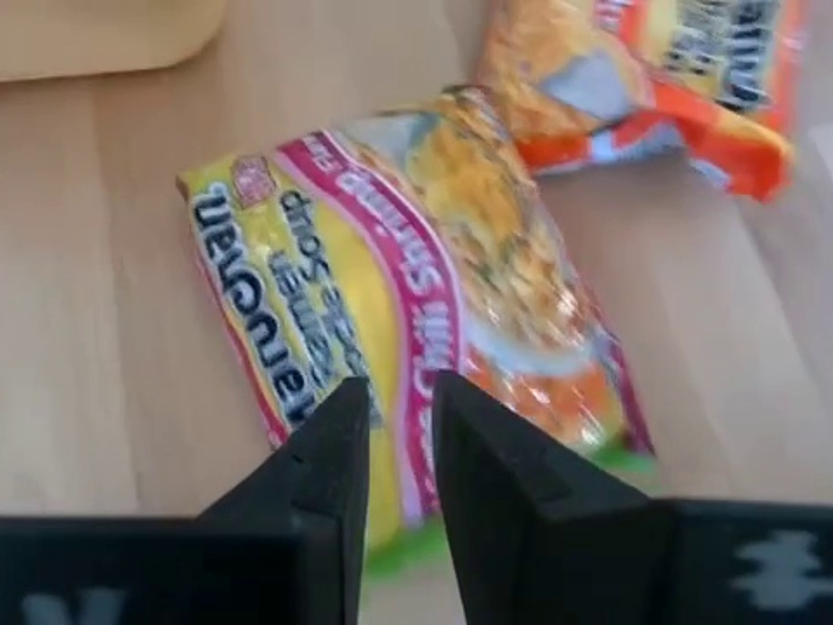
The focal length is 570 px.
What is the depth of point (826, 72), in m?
0.242
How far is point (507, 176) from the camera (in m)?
0.179
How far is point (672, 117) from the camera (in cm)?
19.0
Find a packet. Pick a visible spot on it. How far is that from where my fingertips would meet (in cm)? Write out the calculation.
Where the fingertips would meet: pixel (394, 408), depth: about 10.9 cm
Packet: pixel (625, 78), depth: about 19.2 cm
Ahead = object depth - fingertip depth = 19.2 - 10.9 = 8.3 cm
Right of the fingertips: about 8.7 cm
Down from the fingertips: about -9.8 cm
Distance = sqrt(ahead^2 + right^2 + down^2) = sqrt(8.3^2 + 8.7^2 + (-9.8)^2) = 15.5 cm
